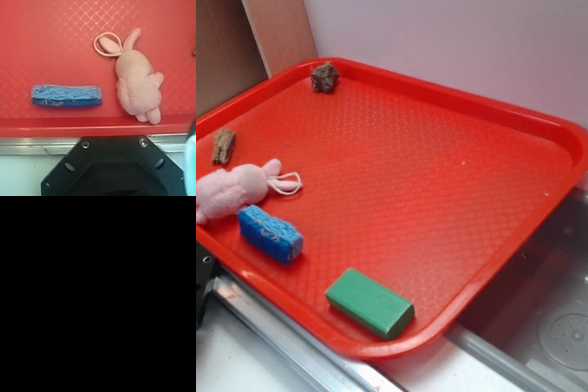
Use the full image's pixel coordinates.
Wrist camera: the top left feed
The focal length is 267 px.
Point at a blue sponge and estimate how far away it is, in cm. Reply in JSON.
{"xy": [66, 95], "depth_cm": 28.2}
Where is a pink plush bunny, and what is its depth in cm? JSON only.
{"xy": [137, 84], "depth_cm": 27.9}
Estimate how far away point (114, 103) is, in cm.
30.0
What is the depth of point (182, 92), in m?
0.303
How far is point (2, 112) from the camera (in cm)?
29.7
